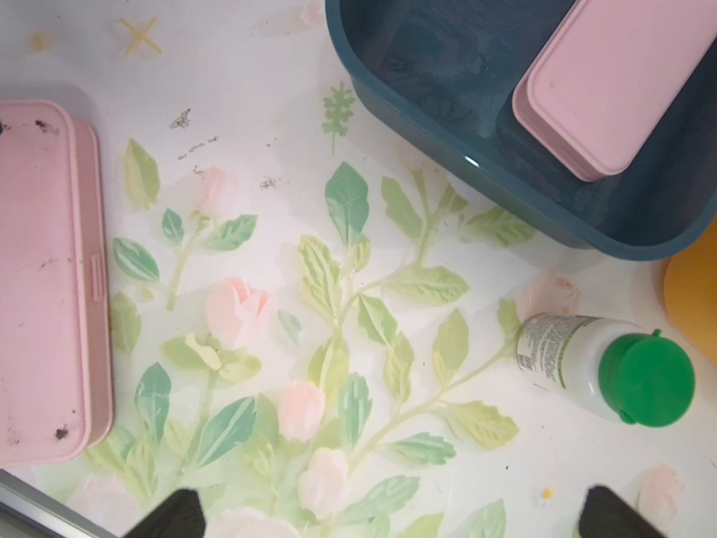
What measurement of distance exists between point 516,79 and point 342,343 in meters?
0.215

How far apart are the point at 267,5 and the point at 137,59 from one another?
0.093 meters

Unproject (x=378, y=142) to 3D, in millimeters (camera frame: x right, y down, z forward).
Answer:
(15, -82, 278)

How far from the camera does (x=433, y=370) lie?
27.3cm

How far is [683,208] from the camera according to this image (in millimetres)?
217

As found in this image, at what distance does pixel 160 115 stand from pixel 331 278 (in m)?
0.153

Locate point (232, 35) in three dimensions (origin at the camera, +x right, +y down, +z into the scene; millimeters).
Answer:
(-84, -148, 279)

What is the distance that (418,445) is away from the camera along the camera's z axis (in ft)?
0.892

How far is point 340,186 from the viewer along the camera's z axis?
0.909ft

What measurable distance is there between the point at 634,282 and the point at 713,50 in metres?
0.169

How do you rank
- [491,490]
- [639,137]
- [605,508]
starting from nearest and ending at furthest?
1. [605,508]
2. [639,137]
3. [491,490]

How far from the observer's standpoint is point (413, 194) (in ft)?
0.909

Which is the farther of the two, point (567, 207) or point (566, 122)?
point (567, 207)

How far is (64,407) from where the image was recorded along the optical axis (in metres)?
0.242

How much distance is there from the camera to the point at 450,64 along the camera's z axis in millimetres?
278

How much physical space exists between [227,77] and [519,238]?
22.9 centimetres

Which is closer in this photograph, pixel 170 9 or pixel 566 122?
pixel 566 122

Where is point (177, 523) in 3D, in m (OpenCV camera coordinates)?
(-0.038, 0.050, 0.086)

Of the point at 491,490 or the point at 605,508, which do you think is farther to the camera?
the point at 491,490

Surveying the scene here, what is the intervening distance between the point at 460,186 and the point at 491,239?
4.2 cm

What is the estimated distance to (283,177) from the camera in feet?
0.909

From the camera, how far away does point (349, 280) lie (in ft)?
0.903

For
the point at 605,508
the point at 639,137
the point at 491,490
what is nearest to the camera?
the point at 605,508
